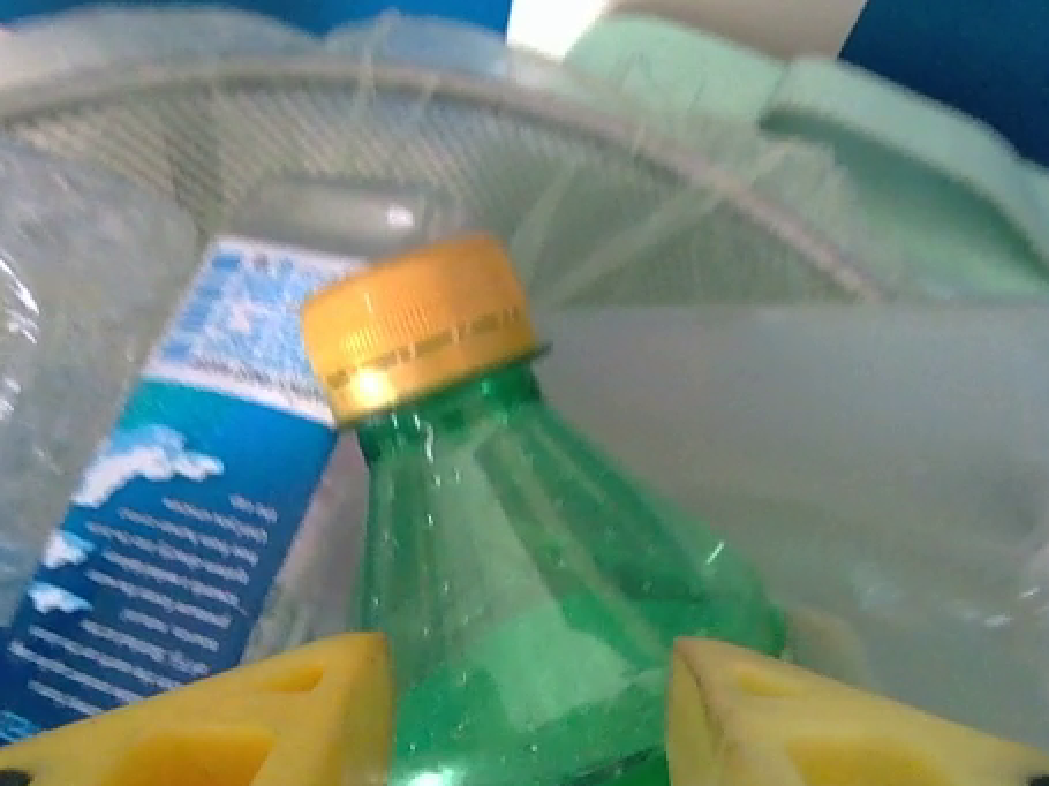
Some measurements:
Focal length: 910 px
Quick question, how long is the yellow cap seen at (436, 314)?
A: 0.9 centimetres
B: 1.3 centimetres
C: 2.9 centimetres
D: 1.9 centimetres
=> C
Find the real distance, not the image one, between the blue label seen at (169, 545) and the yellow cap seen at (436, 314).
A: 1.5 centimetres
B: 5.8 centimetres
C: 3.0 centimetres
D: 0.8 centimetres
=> B
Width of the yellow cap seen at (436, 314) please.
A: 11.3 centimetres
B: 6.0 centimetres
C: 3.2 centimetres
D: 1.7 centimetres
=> D
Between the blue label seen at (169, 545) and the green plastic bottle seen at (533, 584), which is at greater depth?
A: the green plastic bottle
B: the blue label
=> B
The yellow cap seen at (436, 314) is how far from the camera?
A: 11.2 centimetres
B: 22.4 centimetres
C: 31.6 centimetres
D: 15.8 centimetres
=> A
